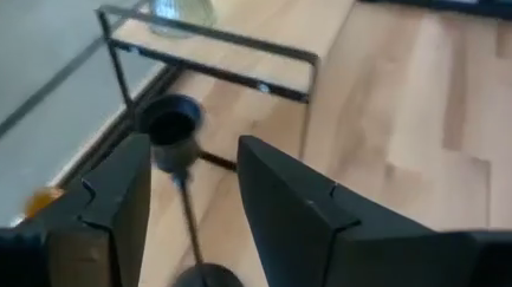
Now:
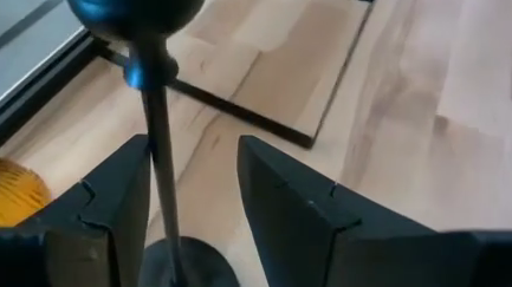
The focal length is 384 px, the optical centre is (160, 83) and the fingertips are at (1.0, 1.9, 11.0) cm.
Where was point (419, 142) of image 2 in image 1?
[374, 184]
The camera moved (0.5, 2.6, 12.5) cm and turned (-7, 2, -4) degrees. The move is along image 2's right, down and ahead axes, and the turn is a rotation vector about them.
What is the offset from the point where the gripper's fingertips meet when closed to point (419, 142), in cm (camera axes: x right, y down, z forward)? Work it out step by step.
Match in image 1: (374, 184)
Lens distortion: small
Corrected for the turn = (374, 184) rotated by (7, -2, 4) degrees = (346, 147)
Shift in x = 346 - 419 = -73 px
Pixels from centre = 346 - 160 = 186 px
Depth = (focal length · move right - pixels from centre · move ahead) / shift = (384 · 0.5 - 186 · 12.5) / (-73) = (192 - 2325) / (-73) = -2133 / (-73) = 29.2 cm
Right of the camera ≈ 19.9 cm
Down from the camera ≈ 4.6 cm
Offset = (right, down, depth) - fingertips = (19.9, 4.6, 29.2) - (1.0, 1.9, 11.0) = (18.9, 2.7, 18.2) cm
Between the fingers? no
